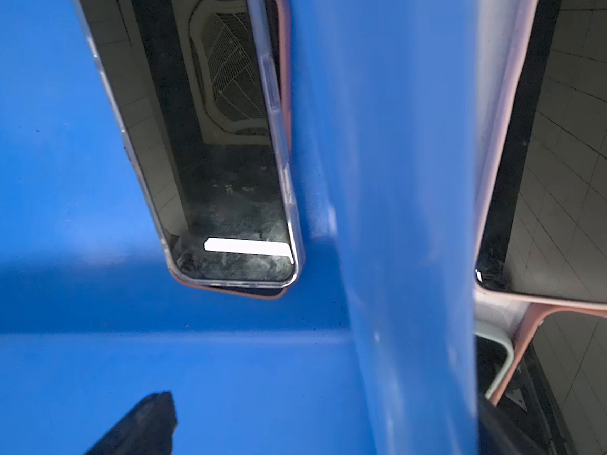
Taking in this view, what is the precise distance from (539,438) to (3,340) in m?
0.36

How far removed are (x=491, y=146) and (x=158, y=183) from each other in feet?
0.50

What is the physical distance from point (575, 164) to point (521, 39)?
0.171 ft

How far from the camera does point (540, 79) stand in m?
0.13

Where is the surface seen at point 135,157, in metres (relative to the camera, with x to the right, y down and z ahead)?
(-0.077, -0.030, 0.165)

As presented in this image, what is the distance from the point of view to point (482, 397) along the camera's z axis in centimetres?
9.2

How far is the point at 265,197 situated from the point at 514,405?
7.32 inches

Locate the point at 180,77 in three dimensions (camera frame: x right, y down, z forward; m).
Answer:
(-0.048, -0.056, 0.140)

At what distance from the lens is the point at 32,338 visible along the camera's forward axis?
25.8 centimetres

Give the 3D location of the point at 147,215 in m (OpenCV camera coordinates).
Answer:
(-0.083, -0.007, 0.192)

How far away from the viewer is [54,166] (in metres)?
0.19

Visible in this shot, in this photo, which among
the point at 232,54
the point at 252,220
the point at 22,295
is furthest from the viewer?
the point at 22,295

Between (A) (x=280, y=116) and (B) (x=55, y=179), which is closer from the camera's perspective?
(A) (x=280, y=116)

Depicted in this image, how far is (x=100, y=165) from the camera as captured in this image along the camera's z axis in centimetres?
18.3

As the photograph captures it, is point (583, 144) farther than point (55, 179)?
No

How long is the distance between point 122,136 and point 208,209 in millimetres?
48

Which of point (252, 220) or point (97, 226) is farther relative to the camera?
point (97, 226)

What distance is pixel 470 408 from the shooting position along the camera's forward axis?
0.09 m

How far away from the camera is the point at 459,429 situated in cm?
8.4

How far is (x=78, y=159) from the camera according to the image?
185 millimetres

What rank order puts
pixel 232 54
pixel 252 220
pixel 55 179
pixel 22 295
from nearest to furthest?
pixel 232 54
pixel 252 220
pixel 55 179
pixel 22 295

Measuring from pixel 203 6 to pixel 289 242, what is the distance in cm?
9.8

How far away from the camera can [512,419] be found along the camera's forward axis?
0.21m
